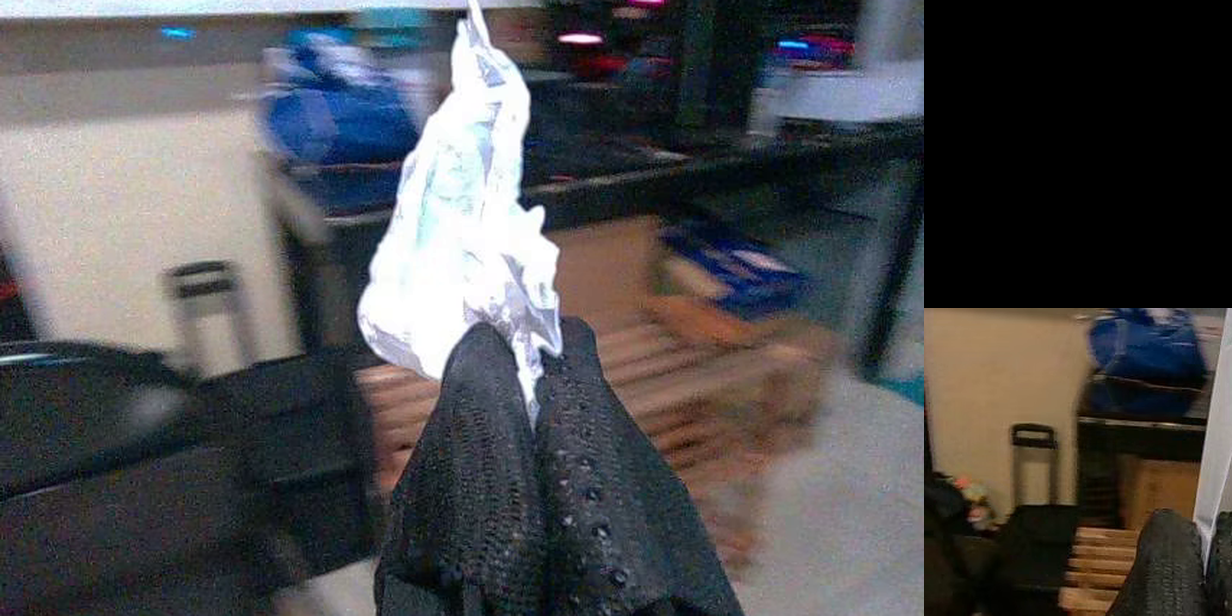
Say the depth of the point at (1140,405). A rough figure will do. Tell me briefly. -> Somewhere near 0.95 meters.
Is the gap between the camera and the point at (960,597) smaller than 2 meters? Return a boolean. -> True
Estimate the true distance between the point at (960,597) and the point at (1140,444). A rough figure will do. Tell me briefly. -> Close to 0.41 meters.
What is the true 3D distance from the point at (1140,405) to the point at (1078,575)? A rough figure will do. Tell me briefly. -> roughly 0.35 meters
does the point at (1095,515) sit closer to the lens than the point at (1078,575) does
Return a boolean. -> False
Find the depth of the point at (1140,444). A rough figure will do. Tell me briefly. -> 0.89 meters or so.
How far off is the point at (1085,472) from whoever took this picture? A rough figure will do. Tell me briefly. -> Somewhere near 0.92 meters.
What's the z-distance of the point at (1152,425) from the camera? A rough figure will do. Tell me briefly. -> Close to 0.87 meters.
